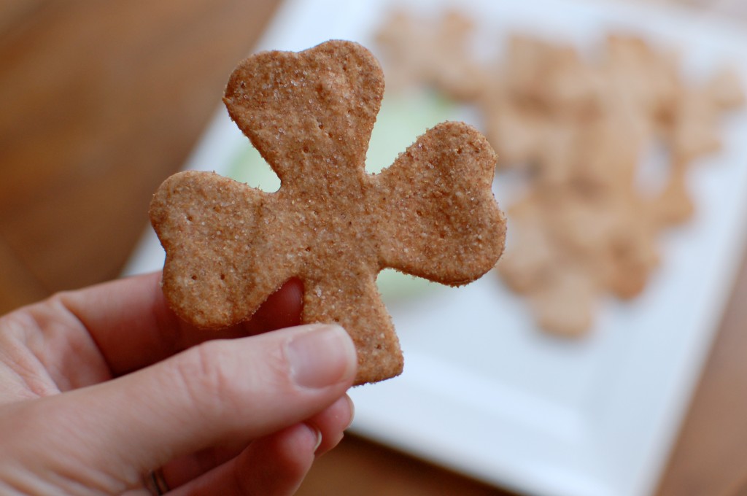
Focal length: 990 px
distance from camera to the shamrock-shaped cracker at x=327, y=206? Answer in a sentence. The camera is separated from the shamrock-shaped cracker at x=327, y=206 by 20.5 centimetres.
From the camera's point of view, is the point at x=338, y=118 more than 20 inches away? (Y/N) N
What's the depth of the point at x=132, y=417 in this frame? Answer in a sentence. The distance between the lens and the point at x=132, y=417 is 19.5 centimetres.
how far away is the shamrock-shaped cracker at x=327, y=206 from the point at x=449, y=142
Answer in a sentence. distance from the point at x=449, y=142 to the shamrock-shaped cracker at x=327, y=206 is roughly 2.9 centimetres
